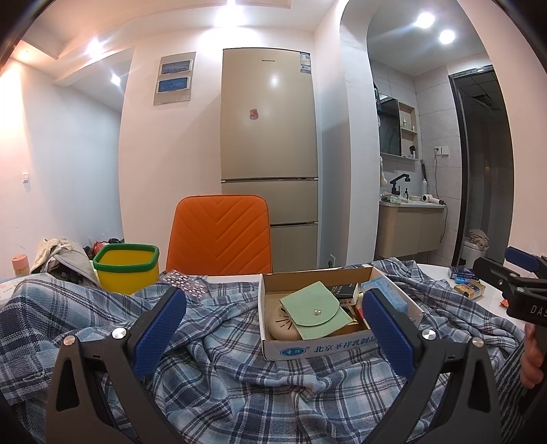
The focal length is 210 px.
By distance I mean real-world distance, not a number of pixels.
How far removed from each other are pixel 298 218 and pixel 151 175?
1.169 meters

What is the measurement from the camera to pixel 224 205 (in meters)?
0.682

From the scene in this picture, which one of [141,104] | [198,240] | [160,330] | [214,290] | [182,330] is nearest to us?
[160,330]

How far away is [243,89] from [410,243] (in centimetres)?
158.7

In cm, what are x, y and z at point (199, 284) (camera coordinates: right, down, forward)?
(-15.5, 11.9, 41.3)

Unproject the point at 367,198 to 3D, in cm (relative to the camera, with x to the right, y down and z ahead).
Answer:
(62.1, -19.0, 126.5)

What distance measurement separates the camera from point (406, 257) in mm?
1722

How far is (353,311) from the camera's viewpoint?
29.1 centimetres

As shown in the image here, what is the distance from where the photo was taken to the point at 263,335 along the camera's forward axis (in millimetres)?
228

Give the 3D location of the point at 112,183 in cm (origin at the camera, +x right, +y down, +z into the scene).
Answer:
(-252.1, -70.6, 255.3)

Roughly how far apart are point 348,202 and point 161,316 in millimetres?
1328

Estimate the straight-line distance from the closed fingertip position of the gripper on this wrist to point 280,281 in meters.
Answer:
0.276

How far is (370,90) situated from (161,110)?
1.566m

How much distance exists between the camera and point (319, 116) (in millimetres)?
1527

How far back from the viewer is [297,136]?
1.044 meters

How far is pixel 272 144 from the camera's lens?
1031 millimetres

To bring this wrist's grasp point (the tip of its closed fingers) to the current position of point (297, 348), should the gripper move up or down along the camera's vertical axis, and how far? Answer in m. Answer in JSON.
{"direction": "down", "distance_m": 0.111}

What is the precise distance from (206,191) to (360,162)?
1.107m

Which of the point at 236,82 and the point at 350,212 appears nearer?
the point at 236,82

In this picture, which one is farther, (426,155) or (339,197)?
(426,155)

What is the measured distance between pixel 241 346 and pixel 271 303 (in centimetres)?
11.6

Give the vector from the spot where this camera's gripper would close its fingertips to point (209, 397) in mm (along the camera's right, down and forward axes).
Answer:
(-66, 145, 30)

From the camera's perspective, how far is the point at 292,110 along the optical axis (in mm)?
1009

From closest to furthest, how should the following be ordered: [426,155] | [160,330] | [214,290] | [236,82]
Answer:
[160,330] < [214,290] < [236,82] < [426,155]

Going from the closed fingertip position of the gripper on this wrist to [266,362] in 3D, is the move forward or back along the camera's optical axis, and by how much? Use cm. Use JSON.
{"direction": "forward", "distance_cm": 9.7}

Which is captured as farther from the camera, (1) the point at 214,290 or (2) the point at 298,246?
(2) the point at 298,246

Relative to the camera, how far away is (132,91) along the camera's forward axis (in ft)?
3.932
